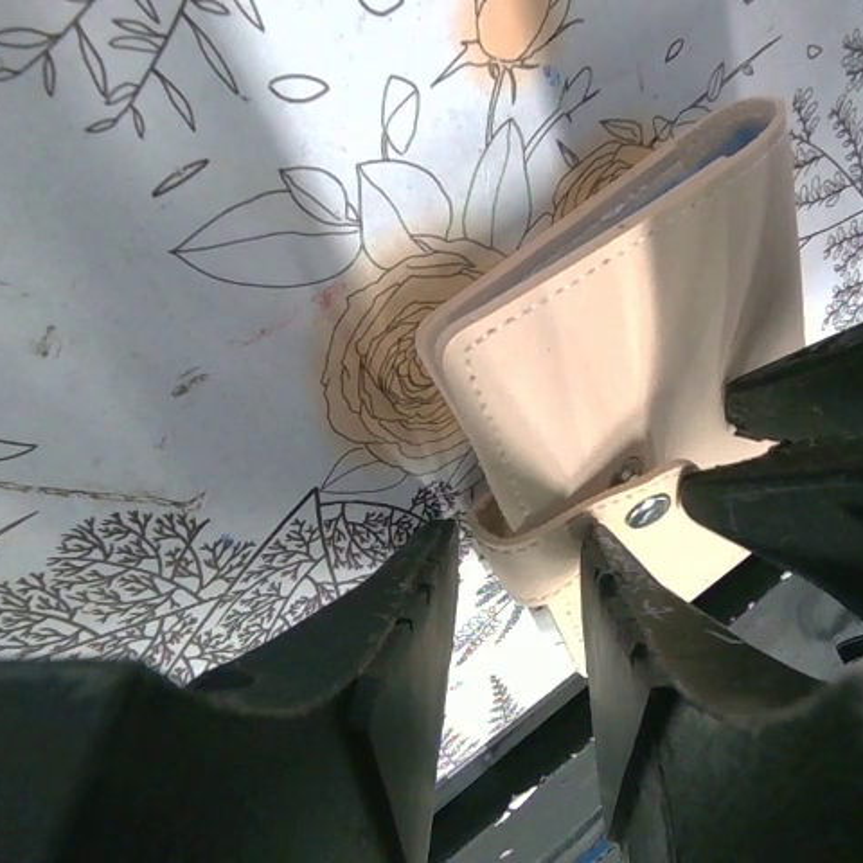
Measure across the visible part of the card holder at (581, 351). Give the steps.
Physical size ≈ 8.1 cm
Edges: (470, 521), (798, 282)
Apparent size = √((798 - 470)² + (521 - 282)²) = 406 px
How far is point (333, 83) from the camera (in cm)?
10.1
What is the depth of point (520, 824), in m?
0.226
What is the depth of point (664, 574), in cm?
17.5
